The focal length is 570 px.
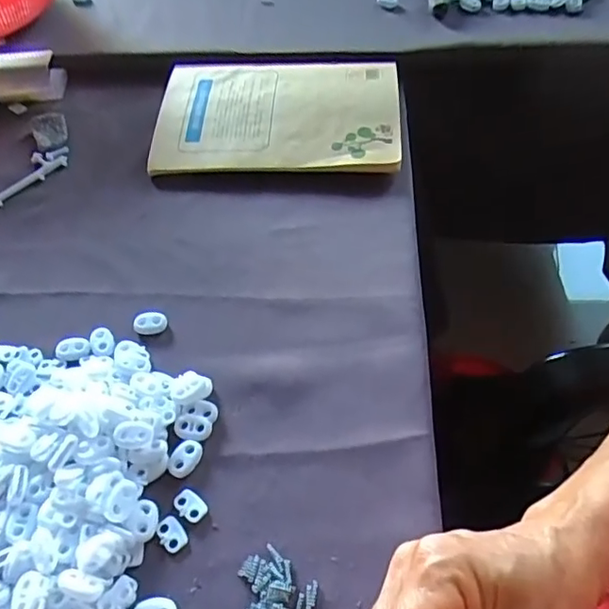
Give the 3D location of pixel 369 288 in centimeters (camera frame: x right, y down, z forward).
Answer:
(4.5, -1.2, 40.2)

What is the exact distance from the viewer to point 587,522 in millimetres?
247

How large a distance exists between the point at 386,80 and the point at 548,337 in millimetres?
612

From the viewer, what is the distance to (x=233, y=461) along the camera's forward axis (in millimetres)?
336

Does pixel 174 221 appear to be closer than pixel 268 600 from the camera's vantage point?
No

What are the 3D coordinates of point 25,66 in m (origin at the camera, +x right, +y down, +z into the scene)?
(-0.258, -0.221, 0.533)

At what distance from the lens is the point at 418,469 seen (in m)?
0.33

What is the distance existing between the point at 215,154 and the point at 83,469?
272 mm

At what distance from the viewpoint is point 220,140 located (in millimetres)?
485

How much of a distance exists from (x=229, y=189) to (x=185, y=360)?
16.4 cm

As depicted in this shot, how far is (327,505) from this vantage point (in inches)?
12.50

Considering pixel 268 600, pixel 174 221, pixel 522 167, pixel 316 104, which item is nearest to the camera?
pixel 268 600

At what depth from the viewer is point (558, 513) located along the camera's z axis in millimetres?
260

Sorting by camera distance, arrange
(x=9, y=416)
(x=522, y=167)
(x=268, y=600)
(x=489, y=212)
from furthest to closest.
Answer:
(x=489, y=212) > (x=522, y=167) > (x=9, y=416) > (x=268, y=600)

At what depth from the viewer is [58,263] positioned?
17.27 inches

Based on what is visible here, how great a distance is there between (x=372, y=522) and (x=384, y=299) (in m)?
0.15

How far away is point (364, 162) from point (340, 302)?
0.423ft

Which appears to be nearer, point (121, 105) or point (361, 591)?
point (361, 591)

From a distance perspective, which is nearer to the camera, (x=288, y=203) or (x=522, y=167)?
(x=288, y=203)

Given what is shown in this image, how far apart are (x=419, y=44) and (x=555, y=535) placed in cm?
52.9

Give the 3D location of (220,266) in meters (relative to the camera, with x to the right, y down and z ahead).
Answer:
(-0.062, -0.028, 0.423)

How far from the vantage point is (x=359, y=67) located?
52.8cm

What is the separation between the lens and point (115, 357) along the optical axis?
37.7 cm
